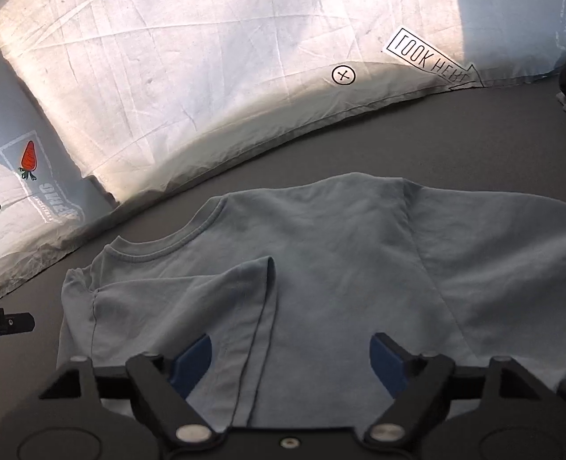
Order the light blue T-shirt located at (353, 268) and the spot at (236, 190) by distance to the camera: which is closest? the light blue T-shirt located at (353, 268)
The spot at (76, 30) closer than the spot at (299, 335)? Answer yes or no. No.
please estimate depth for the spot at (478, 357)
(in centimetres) 15.6 cm, roughly.
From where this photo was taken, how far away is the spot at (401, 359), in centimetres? 10.0 cm.
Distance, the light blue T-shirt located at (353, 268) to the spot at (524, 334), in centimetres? About 12.9 cm, straight-line.
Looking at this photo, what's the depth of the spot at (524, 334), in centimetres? About 15.2 cm from the camera.
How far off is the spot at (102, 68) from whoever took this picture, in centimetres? It's roughly 30.6 cm from the lens.
